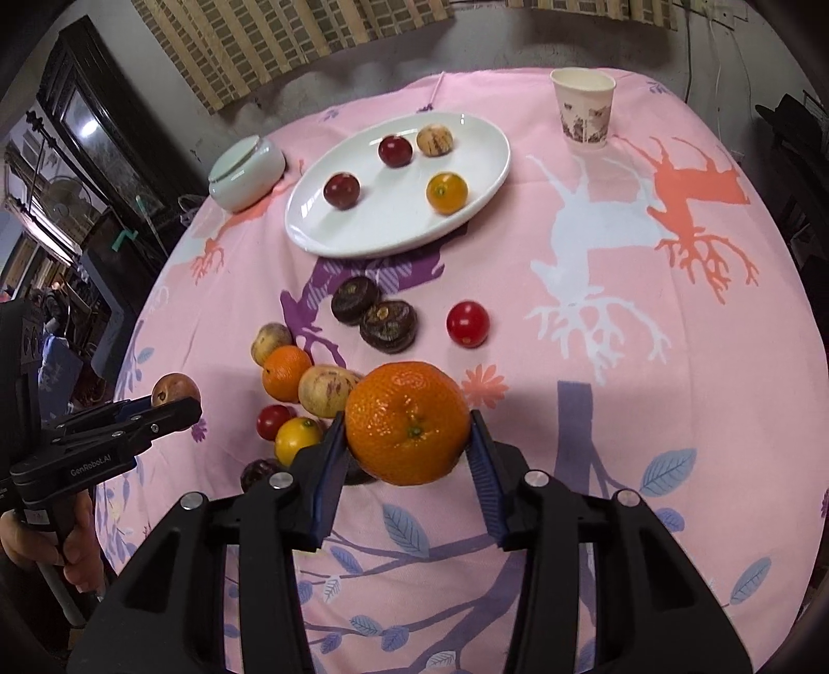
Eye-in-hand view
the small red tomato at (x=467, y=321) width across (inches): 1.2
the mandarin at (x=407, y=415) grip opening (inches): 1.7
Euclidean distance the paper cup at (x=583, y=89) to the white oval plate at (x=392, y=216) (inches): 9.5
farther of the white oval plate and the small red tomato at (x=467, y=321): white oval plate
